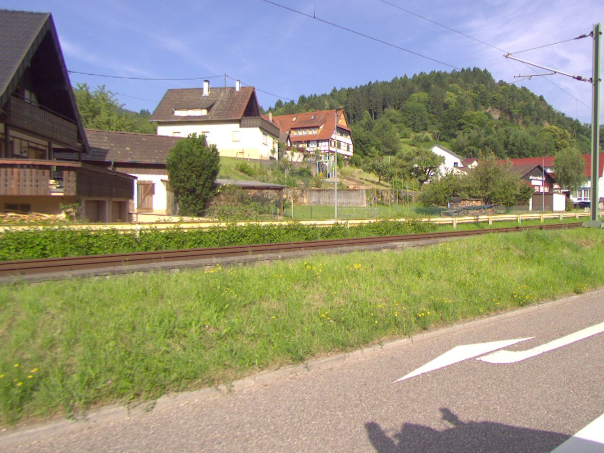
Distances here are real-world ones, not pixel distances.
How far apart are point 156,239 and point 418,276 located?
27.7ft

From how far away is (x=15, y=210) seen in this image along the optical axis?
18.2 meters

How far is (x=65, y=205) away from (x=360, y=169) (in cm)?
5517

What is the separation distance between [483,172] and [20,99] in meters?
39.3

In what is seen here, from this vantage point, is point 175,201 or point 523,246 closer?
point 523,246

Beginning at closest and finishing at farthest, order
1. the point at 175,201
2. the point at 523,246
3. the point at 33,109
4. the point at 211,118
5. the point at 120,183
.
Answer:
the point at 523,246 → the point at 33,109 → the point at 120,183 → the point at 175,201 → the point at 211,118

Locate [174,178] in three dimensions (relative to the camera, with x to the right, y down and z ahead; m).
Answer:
(-7.48, -2.75, 27.13)

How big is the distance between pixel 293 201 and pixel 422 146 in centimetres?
2936

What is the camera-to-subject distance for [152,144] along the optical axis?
3118cm

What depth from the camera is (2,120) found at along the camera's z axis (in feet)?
59.2

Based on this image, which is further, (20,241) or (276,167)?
(276,167)

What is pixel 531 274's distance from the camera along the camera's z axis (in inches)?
316

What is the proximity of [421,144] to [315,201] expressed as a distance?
2678 centimetres

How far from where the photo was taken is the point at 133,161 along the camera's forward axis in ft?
97.7

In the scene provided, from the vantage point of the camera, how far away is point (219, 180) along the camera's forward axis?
32431 mm

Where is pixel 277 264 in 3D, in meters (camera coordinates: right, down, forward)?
(-0.34, 0.53, 6.63)

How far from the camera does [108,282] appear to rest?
5.30 m

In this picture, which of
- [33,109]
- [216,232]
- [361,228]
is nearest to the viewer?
[216,232]

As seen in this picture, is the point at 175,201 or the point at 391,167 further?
the point at 391,167

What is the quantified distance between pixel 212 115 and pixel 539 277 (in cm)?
5406

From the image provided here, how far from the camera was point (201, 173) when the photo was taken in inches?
1093

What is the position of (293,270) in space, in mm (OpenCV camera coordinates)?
(-104, 595, 6334)

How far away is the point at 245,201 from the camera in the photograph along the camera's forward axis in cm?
3022
